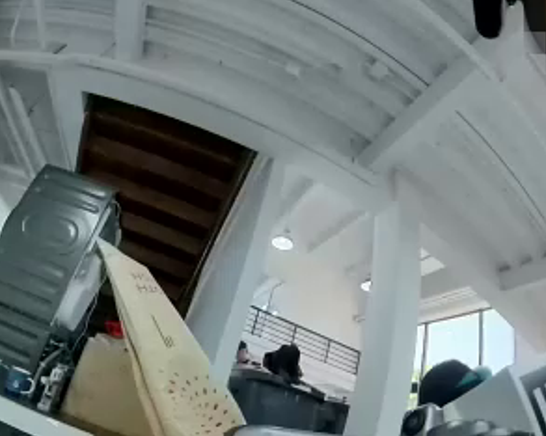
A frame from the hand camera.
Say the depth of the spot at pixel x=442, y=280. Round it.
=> The distance between the lens and the spot at pixel x=442, y=280 is 22 feet.
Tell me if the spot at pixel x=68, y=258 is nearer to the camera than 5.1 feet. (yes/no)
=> Yes.
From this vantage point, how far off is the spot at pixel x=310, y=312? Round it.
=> From where the picture was taken, the spot at pixel x=310, y=312 is about 19 feet away.
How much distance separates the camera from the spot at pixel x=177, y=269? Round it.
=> From the viewpoint of this photo, the spot at pixel x=177, y=269 is 8 feet away.
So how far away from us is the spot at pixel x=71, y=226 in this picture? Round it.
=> The distance between the lens and the spot at pixel x=71, y=226 is 4 feet.
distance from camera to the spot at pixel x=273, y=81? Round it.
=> As far as I can tell, the spot at pixel x=273, y=81 is 6 feet from the camera.
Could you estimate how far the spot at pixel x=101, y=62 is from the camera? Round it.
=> The estimated depth of the spot at pixel x=101, y=62 from the camera is 5 feet.
